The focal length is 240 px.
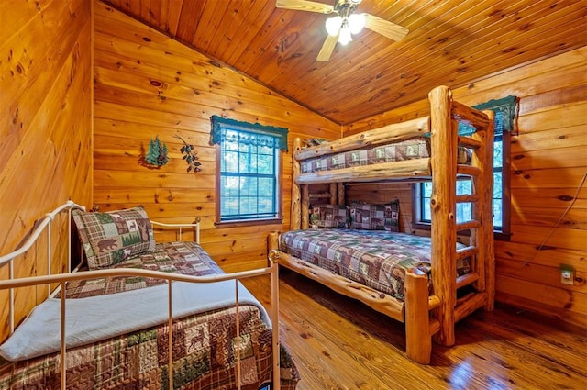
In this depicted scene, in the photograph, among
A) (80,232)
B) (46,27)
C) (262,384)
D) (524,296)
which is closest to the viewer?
(262,384)

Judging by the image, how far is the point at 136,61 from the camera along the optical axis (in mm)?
2484

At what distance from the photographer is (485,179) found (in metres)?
2.10

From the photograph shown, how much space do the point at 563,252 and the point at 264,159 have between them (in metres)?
3.10

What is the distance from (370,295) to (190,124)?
8.28 feet

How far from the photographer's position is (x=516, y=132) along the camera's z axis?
7.23 feet

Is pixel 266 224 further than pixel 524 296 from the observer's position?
Yes

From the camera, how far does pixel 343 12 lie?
163 cm

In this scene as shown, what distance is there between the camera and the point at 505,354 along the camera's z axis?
1.60 m

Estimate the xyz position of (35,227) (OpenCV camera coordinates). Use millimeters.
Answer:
(-1296, 161, 1206)

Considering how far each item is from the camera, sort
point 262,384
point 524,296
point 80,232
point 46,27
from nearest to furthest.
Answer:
point 262,384 < point 46,27 < point 80,232 < point 524,296

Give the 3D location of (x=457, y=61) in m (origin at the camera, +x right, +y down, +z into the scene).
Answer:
(1.55, -1.26, 2.27)

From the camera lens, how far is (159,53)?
2.60m

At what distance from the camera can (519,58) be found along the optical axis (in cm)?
209

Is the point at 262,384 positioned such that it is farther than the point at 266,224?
No

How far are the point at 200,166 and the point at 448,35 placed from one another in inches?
106

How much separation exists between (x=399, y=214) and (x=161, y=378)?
2.93 metres

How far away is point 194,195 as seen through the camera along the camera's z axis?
2.77 m

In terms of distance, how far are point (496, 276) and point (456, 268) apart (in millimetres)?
877

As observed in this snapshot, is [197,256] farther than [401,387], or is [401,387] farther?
[197,256]

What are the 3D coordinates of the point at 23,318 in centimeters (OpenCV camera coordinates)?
(-118, 54, 105)

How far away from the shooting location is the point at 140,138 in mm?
2490

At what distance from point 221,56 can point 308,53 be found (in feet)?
3.52
